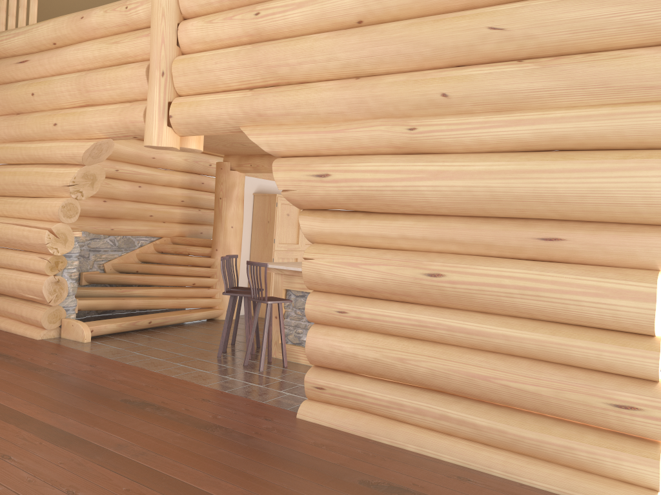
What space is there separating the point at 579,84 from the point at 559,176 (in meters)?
0.67

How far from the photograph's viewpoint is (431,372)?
4.64 m

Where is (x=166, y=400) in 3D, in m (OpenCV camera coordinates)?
(-1.59, 1.49, 5.57)

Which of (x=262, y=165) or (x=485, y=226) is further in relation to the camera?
(x=262, y=165)

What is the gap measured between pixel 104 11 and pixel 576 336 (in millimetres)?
6669

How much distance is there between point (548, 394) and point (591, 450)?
0.46 metres

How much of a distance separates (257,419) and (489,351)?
2158mm

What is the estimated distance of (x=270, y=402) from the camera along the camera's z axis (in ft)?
18.8

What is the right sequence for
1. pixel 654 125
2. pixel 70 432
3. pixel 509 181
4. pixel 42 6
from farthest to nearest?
pixel 42 6, pixel 70 432, pixel 509 181, pixel 654 125

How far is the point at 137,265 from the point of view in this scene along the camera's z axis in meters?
10.3

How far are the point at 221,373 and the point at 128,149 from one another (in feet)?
17.1

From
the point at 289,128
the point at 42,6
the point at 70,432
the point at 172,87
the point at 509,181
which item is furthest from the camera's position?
the point at 42,6

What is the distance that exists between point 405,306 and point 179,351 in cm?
400

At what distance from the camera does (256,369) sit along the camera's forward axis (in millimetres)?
7019

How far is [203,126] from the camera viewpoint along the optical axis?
20.7ft

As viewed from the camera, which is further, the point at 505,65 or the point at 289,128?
the point at 289,128

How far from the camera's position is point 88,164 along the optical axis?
762 centimetres

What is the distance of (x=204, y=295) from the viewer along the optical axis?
34.2 ft

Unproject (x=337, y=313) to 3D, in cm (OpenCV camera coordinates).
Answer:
(6, 60, 520)

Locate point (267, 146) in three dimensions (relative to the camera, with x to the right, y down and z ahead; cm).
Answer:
(-63, -102, 576)

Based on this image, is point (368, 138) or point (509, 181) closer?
point (509, 181)

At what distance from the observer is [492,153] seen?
14.9 feet

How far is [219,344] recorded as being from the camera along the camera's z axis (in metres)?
7.56
